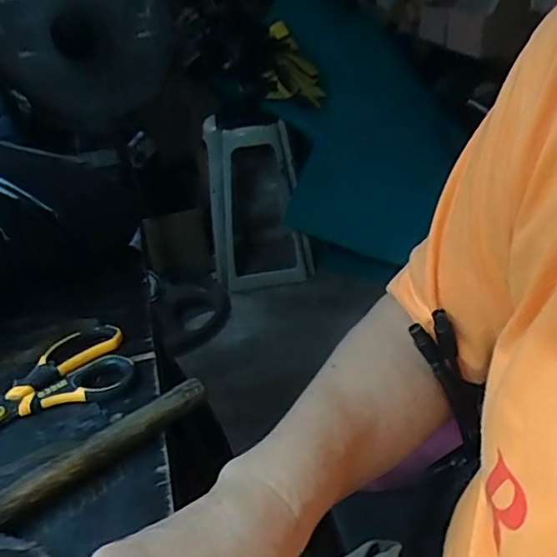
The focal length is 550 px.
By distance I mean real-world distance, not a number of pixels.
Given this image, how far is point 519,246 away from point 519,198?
0.069 ft

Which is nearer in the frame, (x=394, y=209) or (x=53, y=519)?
(x=53, y=519)

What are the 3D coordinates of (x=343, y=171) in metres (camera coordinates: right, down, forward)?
(0.214, -0.356, 1.842)

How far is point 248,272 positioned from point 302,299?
27.0cm

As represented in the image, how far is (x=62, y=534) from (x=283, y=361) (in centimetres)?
128.3

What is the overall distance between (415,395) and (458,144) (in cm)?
181.8

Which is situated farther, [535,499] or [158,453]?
[158,453]

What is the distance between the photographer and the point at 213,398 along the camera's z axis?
1.453 m

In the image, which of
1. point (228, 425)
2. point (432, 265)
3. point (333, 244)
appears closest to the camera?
point (432, 265)

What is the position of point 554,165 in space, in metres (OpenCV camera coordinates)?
(0.110, -0.045, 0.221)

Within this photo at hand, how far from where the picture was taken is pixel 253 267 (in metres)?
2.024

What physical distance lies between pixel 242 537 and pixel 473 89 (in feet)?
6.141

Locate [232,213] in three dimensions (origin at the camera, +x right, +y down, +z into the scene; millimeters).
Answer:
(-153, -217, 1837)

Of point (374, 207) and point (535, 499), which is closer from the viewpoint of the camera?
point (535, 499)

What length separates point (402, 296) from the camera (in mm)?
374

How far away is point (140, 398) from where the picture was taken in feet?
1.475

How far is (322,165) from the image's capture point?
5.894 feet

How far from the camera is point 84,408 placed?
44.8 centimetres

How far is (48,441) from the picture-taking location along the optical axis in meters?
0.416

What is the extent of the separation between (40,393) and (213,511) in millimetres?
254

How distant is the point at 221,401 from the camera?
1454 millimetres

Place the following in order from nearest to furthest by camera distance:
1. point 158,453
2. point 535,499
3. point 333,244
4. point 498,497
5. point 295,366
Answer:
point 535,499 < point 498,497 < point 158,453 < point 295,366 < point 333,244

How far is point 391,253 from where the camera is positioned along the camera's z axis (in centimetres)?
191.7
